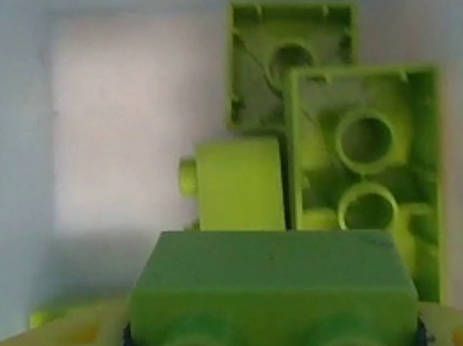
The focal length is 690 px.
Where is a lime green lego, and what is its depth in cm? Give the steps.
Position in the image: (363, 124)
Endpoints: (290, 187), (438, 182)
Size in the image = √((438 - 290)² + (187 - 182)²) = 148 px
Actual size ≈ 3.2 cm
Distance from the camera = focal length · actual size / size in the image = 690 · 3.2 / 148 = 14.9 cm
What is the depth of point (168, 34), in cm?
19.1
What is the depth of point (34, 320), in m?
0.16
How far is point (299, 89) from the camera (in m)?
0.15
